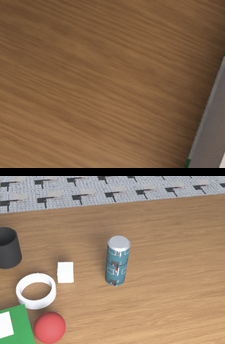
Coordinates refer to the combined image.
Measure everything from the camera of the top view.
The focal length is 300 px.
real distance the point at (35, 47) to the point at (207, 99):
9.7 centimeters
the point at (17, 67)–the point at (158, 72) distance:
7.6 centimeters
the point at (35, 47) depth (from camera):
16.2 centimeters
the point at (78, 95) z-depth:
16.6 centimeters
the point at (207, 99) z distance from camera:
17.2 centimeters
